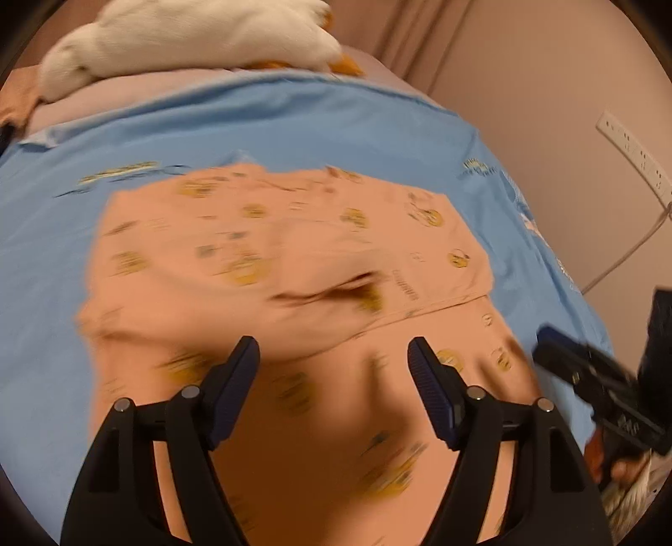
**Question:** Where in the image do you see a small peach-pink garment, and how far from the camera (in centimetres)? Answer absent if you can't see it.
**Answer:** (293,269), 18.6 cm

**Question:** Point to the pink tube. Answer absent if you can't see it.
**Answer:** absent

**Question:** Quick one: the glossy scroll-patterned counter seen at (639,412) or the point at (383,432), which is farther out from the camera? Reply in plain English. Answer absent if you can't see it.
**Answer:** absent

**Question:** is the point at (338,81) behind the point at (162,295) depth-wise
**Answer:** yes

